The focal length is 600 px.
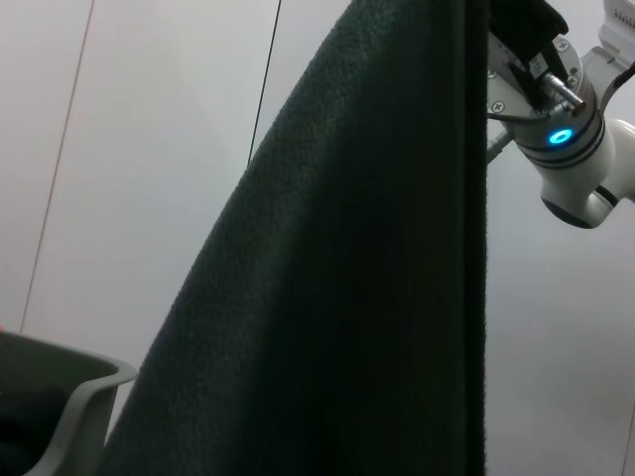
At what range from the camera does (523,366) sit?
0.85m

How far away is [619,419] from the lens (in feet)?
2.78

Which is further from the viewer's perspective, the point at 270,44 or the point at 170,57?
the point at 270,44

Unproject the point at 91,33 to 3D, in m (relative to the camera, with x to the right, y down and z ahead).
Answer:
(-0.210, -0.199, 0.586)

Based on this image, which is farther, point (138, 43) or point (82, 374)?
point (138, 43)

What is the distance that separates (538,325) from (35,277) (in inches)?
25.35

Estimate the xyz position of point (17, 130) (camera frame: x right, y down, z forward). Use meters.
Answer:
(-0.251, -0.094, 0.522)

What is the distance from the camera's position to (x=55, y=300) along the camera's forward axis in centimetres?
58.7

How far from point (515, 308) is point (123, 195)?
1.786 feet

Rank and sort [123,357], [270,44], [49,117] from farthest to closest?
[270,44] → [123,357] → [49,117]

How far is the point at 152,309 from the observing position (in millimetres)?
733

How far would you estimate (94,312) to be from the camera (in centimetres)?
64.1

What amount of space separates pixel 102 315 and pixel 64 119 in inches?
8.33

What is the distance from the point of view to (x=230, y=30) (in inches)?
31.41

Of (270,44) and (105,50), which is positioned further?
(270,44)

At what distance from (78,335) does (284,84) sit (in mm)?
452

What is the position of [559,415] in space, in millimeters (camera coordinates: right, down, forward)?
(344, 242, 845)

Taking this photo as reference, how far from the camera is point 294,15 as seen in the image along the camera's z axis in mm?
866

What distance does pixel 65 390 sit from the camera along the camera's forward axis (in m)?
0.35

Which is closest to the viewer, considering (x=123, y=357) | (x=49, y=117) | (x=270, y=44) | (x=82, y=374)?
(x=82, y=374)

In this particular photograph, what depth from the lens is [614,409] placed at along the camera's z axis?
848mm

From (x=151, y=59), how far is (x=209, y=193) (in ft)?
0.67

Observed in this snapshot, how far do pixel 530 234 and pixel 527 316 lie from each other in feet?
0.38
